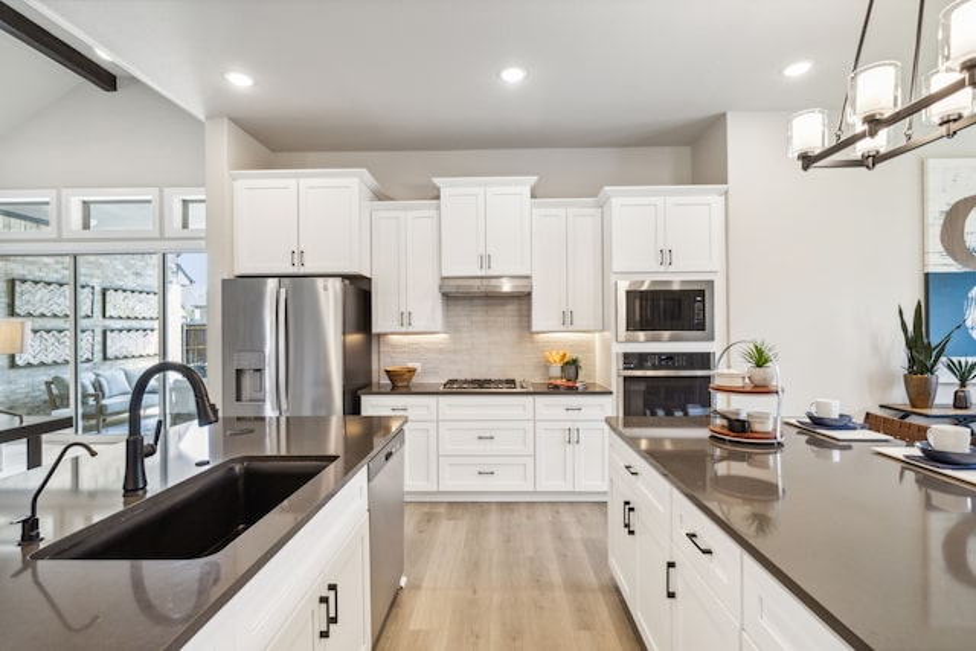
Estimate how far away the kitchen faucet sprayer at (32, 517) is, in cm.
96.5
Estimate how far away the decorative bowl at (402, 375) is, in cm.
391.2
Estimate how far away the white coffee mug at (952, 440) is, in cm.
148.7
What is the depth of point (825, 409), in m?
2.087
